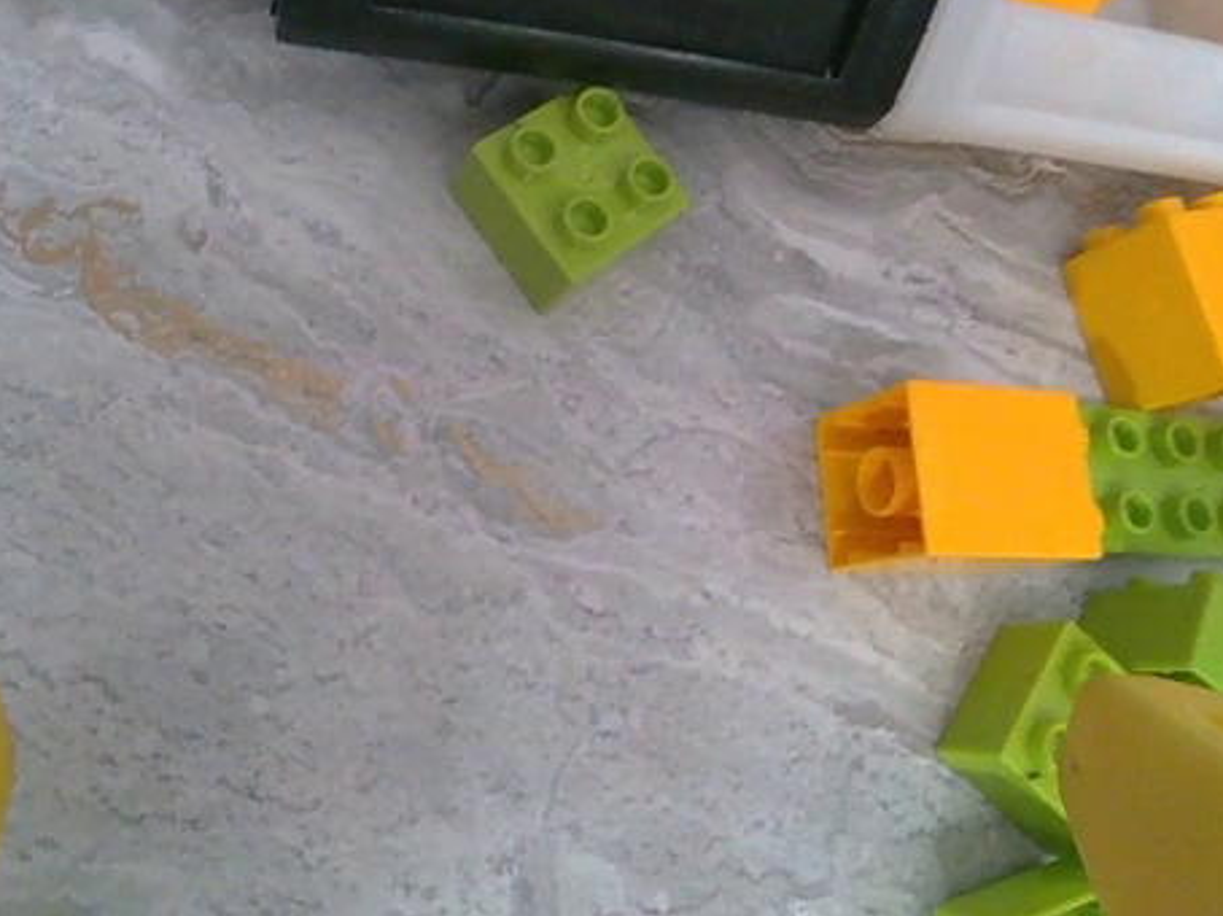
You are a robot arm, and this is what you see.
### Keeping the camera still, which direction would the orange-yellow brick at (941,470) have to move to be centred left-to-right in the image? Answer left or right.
Left.

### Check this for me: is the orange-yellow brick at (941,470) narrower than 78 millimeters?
Yes.

